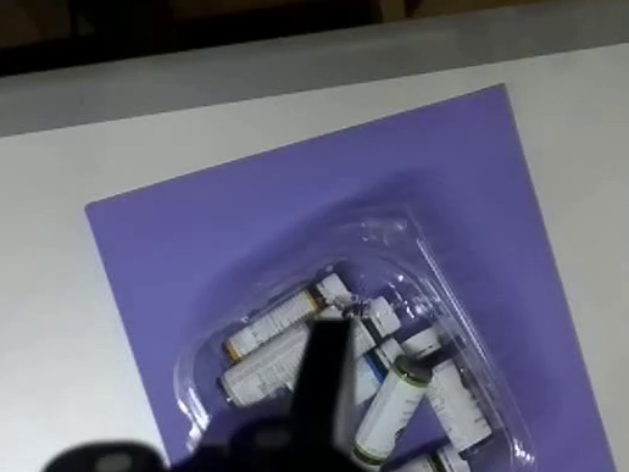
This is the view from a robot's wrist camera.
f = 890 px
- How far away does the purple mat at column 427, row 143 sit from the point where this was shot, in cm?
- 54.5 centimeters
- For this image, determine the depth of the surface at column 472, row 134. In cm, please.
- 54.7 centimeters
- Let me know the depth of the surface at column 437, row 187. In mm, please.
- 546 millimeters
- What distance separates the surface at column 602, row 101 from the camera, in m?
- 0.552 meters
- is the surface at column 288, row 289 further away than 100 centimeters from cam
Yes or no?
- No
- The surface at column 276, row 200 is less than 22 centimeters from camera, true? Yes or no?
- No
